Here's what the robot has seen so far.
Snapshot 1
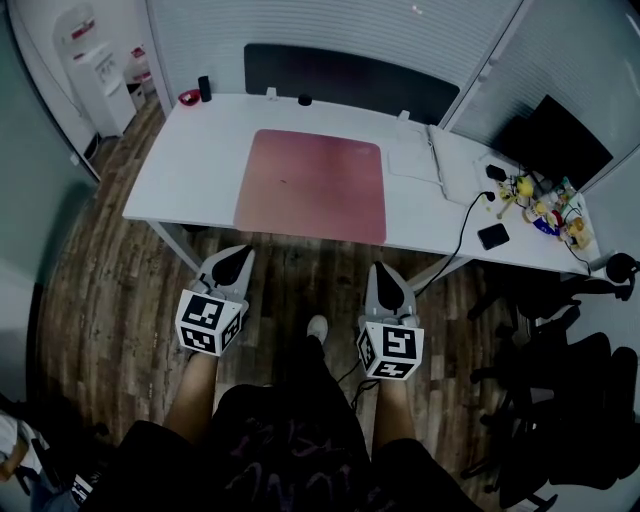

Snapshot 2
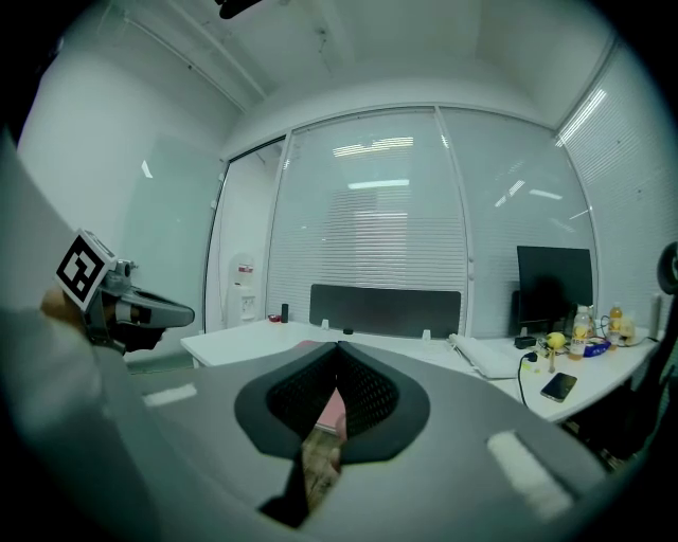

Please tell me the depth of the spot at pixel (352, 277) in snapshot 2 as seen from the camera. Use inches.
Roughly 34.6 in from the viewpoint.
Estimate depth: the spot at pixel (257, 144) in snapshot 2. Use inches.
I'd estimate 50.7 in.
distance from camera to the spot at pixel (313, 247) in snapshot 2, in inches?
I'd estimate 38.4 in.
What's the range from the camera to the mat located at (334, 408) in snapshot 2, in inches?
Estimated at 10.9 in.
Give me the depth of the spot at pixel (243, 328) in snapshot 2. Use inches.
Roughly 28.6 in.
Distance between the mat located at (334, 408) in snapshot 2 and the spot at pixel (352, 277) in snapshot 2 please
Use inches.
roughly 25.7 in
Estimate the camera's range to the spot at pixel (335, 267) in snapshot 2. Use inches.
Somewhere near 36.1 in.
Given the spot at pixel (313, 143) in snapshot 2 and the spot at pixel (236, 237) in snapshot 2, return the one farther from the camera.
Looks like the spot at pixel (236, 237) in snapshot 2.
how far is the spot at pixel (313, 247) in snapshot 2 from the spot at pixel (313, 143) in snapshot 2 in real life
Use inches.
Somewhere around 34.0 in.
